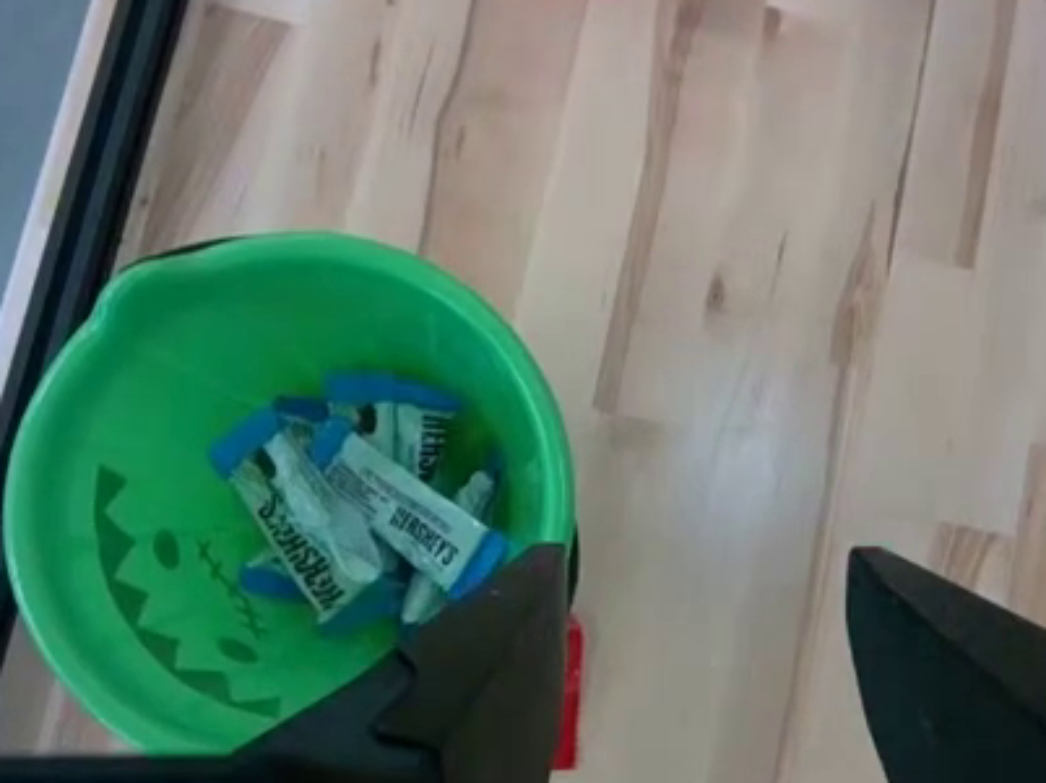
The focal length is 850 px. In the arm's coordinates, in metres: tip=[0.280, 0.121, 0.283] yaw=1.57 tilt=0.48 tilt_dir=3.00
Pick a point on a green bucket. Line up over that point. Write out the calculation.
Green bucket: pixel (225, 323)
Spot straight below the gripper: (614, 555)
Error right in the image ~ -0.138 m
Error up in the image ~ 0.080 m
Image right, in the arm's axes = (cos(yaw), sin(yaw)) = (cos(1.57), sin(1.57)) = (0.001, 1.000)
Image up, in the arm's axes = (-sin(yaw), cos(yaw)) = (-1.000, 0.001)
Move = error right * image right + error up * image up = -0.138 * (0.001, 1.000) + 0.080 * (-1.000, 0.001) = (-0.080, -0.138) m
Target = tip + move = (0.280, 0.121) + (-0.080, -0.138) = (0.200, -0.017) m
Length of the move = sqrt((-0.080)**2 + (-0.138)**2) = 0.160 m
Lined up to begin with (within 0.02 m)? 0.160 >= 0.02, so no
